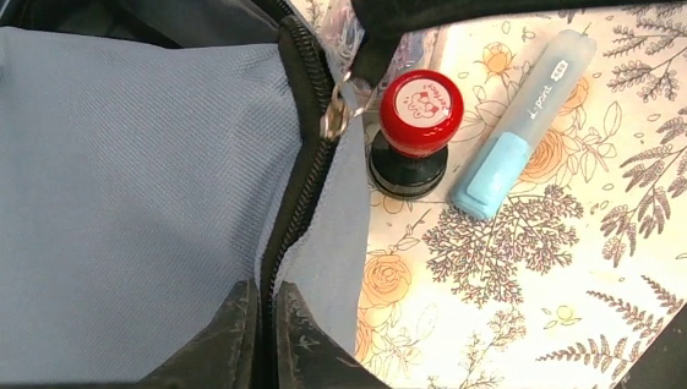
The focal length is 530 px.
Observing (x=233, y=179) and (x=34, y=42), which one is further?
(x=34, y=42)

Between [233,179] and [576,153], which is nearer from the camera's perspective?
[233,179]

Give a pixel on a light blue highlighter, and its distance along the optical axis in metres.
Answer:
[524, 125], 0.292 metres

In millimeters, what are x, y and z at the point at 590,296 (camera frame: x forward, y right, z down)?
(278, 123, 52)

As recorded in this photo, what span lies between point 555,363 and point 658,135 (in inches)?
5.35

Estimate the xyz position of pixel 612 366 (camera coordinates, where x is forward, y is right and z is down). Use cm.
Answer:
(26.7, 13.0, 8.4)

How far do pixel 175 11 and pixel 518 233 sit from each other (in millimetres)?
202

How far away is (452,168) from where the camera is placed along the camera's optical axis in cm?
30.0

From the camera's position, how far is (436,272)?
0.928ft

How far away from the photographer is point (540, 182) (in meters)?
0.30

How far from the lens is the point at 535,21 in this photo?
1.077ft

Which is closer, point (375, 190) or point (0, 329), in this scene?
point (0, 329)

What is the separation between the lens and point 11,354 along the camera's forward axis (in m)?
0.18

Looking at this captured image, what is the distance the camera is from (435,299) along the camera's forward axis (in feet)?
0.91

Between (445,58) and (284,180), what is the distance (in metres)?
0.20

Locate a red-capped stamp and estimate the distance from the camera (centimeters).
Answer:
(420, 113), 22.9 centimeters

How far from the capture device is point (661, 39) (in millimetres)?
322

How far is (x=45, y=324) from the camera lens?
0.18 meters
